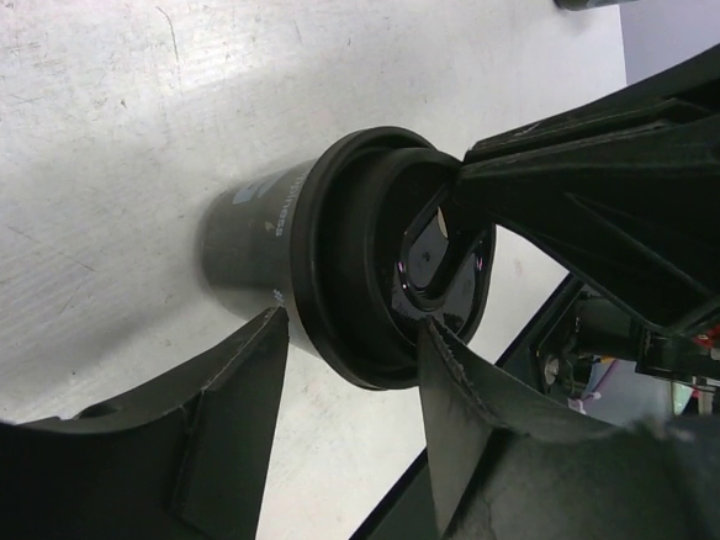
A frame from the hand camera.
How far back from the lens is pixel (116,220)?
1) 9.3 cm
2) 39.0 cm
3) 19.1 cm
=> 3)
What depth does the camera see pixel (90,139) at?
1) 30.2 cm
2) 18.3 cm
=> 2)
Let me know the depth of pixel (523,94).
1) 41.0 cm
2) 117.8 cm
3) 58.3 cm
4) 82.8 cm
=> 1)
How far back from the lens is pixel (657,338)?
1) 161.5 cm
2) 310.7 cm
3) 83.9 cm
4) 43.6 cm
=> 4)
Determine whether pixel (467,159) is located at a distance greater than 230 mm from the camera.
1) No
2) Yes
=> 1)
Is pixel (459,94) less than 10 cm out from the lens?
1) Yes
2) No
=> 2)
